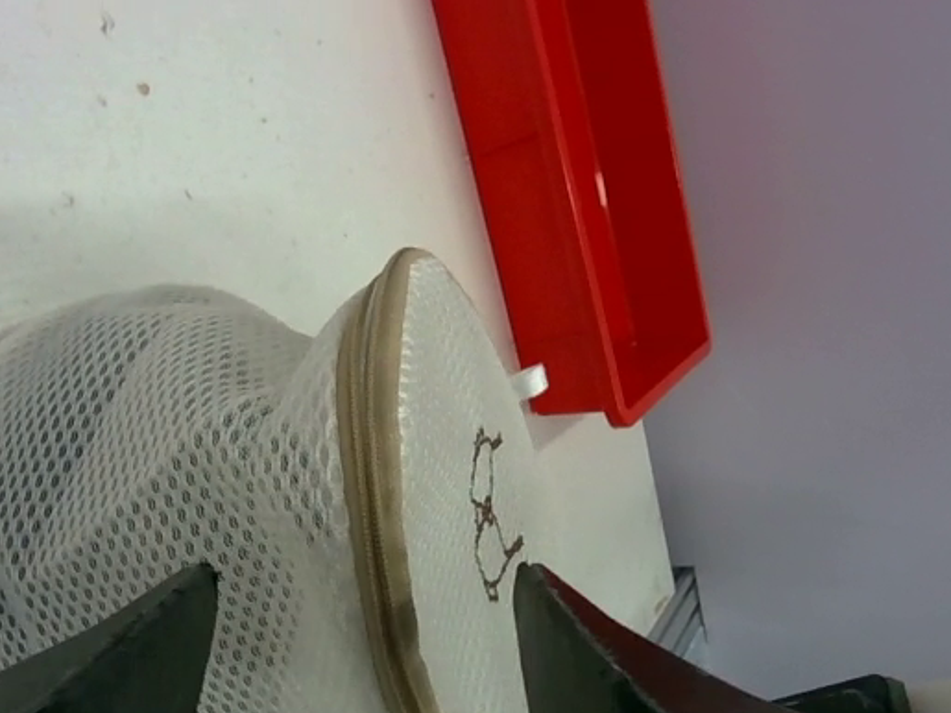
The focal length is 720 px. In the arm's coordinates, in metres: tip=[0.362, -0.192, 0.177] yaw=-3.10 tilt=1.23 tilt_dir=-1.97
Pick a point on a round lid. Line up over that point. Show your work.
Round lid: at (436, 449)
Spot straight below the gripper: (321, 566)
Error right in the image ≈ 0.027 m
Error up in the image ≈ 0.029 m
Image right, in the arm's axes = (cos(yaw), sin(yaw)) = (cos(-3.10), sin(-3.10)) = (-0.999, -0.042)
Image up, in the arm's axes = (-sin(yaw), cos(yaw)) = (0.042, -0.999)
Move = error right · image right + error up · image up = 0.027 · (-0.999, -0.042) + 0.029 · (0.042, -0.999) = (-0.026, -0.030) m
Goal = tip + move = (0.362, -0.192) + (-0.026, -0.030) = (0.336, -0.222) m
Distance to move = √((-0.026)² + (-0.030)²) = 0.040 m
Lined up before moving (within 0.02 m)? 0.040 ≥ 0.02, so no
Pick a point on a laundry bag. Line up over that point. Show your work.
Laundry bag: at (150, 433)
Spot straight below the gripper: (321, 566)
Error right in the image ≈ -0.014 m
Error up in the image ≈ 0.034 m
Image right, in the arm's axes = (cos(yaw), sin(yaw)) = (cos(-3.10), sin(-3.10)) = (-0.999, -0.042)
Image up, in the arm's axes = (-sin(yaw), cos(yaw)) = (0.042, -0.999)
Move = error right · image right + error up · image up = -0.014 · (-0.999, -0.042) + 0.034 · (0.042, -0.999) = (0.015, -0.033) m
Goal = tip + move = (0.362, -0.192) + (0.015, -0.033) = (0.377, -0.225) m
Distance to move = √(0.015² + (-0.033)²) = 0.036 m
Lined up before moving (within 0.02 m)? 0.036 ≥ 0.02, so no
